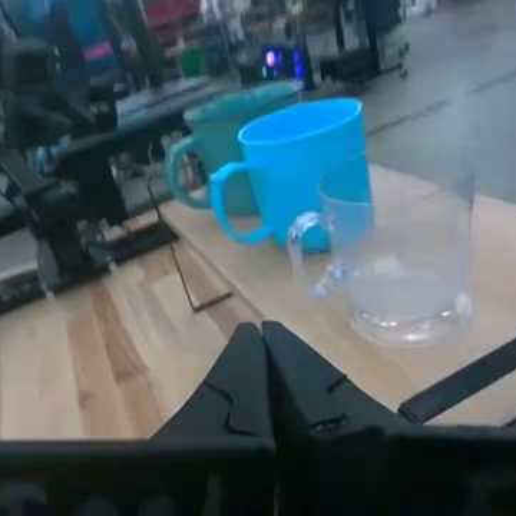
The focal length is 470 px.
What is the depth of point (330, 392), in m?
0.07
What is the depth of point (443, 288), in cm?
23.6
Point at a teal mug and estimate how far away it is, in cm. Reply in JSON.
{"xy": [215, 121], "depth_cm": 39.2}
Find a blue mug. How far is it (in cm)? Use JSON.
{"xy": [298, 141], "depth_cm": 29.1}
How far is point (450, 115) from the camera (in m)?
3.37
